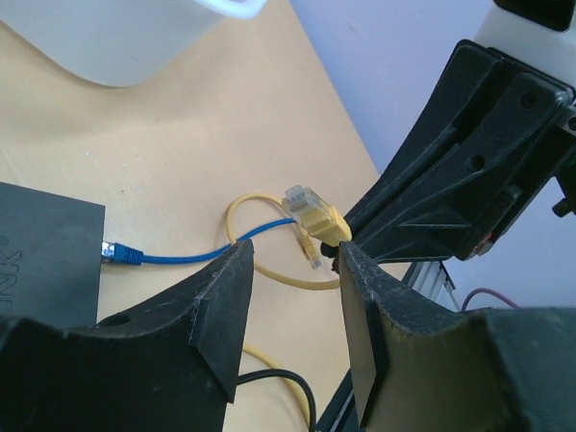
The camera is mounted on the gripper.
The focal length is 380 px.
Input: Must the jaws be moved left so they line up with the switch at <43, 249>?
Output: Yes
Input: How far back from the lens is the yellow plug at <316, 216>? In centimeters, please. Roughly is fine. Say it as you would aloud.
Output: Fourteen centimetres
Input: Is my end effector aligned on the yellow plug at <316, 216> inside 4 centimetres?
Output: Yes
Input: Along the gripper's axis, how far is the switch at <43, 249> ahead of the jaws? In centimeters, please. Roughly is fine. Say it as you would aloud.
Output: Four centimetres
